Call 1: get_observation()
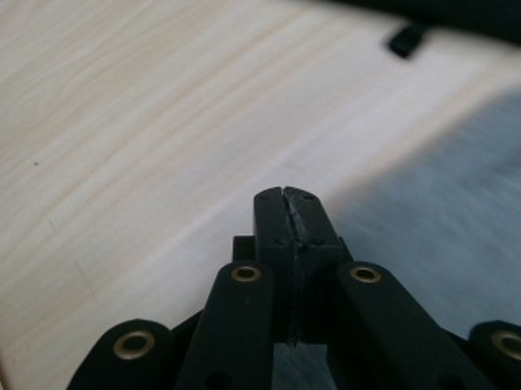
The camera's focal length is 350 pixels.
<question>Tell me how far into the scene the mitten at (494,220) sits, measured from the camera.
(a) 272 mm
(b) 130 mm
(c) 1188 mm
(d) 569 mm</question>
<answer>b</answer>
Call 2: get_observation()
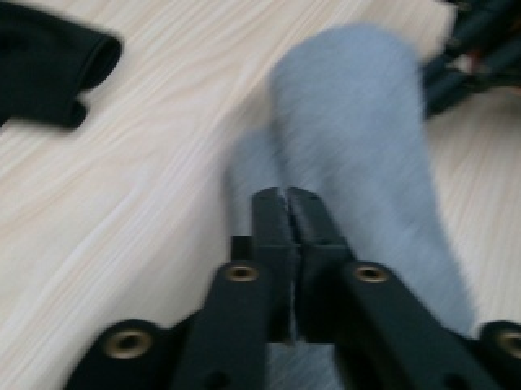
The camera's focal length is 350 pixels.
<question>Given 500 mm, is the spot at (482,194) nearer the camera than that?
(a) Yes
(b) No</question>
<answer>a</answer>
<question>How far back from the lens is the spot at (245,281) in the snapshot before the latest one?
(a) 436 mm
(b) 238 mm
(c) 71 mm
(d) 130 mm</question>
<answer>c</answer>
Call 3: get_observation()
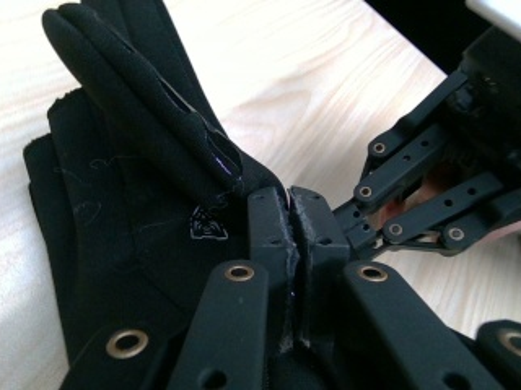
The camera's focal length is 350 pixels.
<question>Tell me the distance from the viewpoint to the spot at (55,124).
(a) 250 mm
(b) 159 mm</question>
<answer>b</answer>
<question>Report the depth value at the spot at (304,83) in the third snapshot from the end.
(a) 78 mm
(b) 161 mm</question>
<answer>b</answer>
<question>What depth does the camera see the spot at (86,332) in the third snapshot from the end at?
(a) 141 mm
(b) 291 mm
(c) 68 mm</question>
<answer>a</answer>
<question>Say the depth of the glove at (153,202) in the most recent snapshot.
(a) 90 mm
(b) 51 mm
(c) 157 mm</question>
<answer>c</answer>
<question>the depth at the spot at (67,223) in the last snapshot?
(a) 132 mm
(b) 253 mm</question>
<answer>a</answer>
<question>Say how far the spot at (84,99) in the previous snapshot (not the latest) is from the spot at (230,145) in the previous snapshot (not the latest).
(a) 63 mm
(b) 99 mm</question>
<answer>b</answer>
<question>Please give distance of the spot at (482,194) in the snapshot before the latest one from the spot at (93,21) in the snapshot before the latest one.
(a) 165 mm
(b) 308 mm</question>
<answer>b</answer>
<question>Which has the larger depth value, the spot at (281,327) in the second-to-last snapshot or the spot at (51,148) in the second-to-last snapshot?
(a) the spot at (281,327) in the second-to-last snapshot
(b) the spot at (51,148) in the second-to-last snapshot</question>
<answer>b</answer>
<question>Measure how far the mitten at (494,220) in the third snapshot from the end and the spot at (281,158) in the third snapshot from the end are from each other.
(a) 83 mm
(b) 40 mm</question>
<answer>a</answer>
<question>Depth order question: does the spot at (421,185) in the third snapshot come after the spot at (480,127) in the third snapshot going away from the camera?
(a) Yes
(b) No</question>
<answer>a</answer>
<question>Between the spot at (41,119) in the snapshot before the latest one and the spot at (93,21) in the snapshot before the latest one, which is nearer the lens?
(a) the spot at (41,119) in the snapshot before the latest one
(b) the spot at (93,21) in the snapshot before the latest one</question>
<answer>a</answer>
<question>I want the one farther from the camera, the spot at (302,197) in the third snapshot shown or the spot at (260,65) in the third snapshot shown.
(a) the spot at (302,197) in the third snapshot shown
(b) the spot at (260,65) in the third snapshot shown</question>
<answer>b</answer>
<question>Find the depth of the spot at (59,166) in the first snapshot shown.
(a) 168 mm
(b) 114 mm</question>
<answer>a</answer>
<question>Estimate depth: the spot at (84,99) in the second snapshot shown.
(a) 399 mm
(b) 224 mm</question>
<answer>b</answer>
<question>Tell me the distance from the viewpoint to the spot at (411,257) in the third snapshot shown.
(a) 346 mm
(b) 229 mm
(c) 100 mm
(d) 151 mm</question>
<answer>b</answer>
